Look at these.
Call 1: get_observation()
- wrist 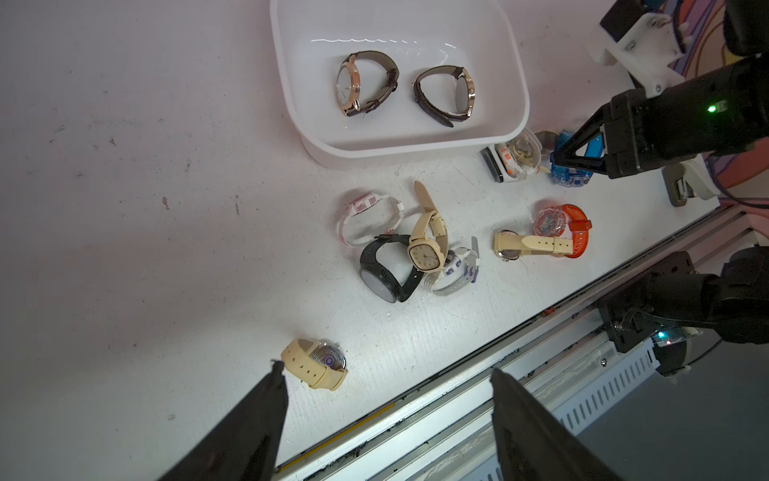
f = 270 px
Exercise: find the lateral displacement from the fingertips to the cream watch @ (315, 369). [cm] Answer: 4.8 centimetres to the left
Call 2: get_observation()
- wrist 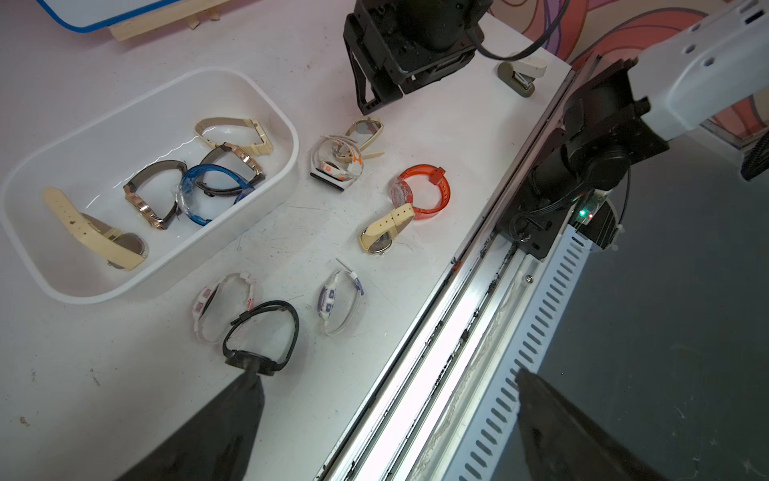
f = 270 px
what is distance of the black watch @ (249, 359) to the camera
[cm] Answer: 23.4 centimetres
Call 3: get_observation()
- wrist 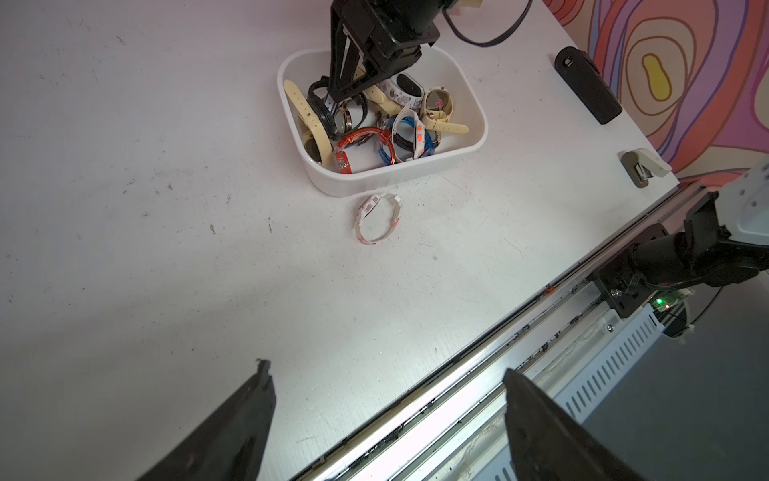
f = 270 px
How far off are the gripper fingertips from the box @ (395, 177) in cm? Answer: 26.3 centimetres
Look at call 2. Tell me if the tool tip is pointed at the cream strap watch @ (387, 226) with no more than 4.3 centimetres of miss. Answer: yes
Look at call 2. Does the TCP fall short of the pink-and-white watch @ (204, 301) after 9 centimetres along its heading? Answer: yes
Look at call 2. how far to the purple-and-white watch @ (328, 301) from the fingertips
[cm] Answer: 18.4 centimetres
